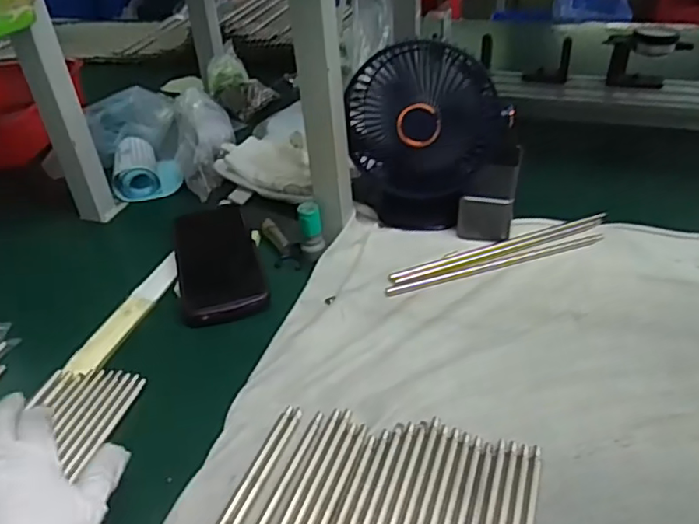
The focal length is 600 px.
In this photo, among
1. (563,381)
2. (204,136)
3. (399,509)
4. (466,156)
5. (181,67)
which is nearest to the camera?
(399,509)

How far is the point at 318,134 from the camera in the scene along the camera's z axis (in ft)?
1.77

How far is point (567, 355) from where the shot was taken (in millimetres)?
475

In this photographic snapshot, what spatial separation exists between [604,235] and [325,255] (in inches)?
10.86

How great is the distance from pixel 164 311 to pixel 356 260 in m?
0.19

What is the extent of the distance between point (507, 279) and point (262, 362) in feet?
0.77

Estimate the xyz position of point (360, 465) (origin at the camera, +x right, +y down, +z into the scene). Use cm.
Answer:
(0.8, 13.9, 40.7)

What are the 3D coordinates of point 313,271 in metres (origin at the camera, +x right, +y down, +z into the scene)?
(-0.035, 0.010, 0.584)

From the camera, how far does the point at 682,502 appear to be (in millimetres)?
377

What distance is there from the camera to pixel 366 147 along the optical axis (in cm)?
62.1

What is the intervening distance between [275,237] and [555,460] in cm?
35.3

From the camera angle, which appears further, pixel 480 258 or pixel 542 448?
pixel 480 258

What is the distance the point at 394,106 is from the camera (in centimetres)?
58.8

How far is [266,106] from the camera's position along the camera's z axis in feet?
3.03

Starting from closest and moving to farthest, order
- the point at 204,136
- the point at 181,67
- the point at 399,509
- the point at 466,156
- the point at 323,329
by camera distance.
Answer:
the point at 399,509 → the point at 323,329 → the point at 466,156 → the point at 204,136 → the point at 181,67

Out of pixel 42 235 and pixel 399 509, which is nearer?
pixel 399 509

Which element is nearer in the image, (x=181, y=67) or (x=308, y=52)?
(x=308, y=52)

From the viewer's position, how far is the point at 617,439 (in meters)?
0.41

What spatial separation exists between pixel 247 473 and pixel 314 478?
4.6cm

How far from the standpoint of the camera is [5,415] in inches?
15.92

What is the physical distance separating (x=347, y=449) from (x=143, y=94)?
1.952ft

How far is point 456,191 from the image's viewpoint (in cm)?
59.9

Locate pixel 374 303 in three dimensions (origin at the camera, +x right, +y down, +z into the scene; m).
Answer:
(0.022, 0.038, 0.544)
